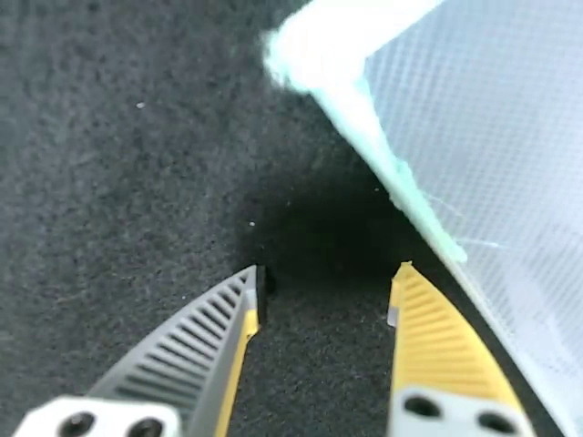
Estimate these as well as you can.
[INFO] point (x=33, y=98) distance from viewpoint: 89 millimeters
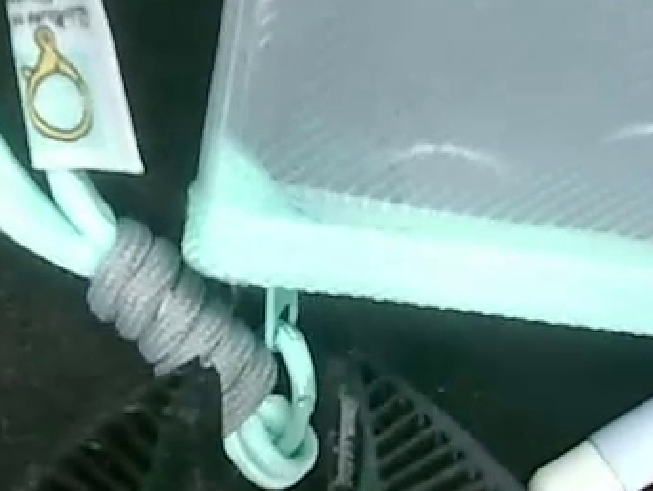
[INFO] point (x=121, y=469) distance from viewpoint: 104 millimeters
